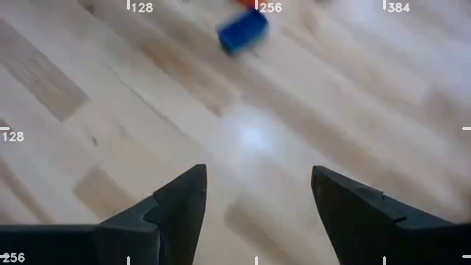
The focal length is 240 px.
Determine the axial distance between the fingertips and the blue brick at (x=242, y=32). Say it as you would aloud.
twenty-four centimetres
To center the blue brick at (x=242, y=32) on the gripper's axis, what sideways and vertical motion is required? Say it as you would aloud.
one centimetre left, seven centimetres up
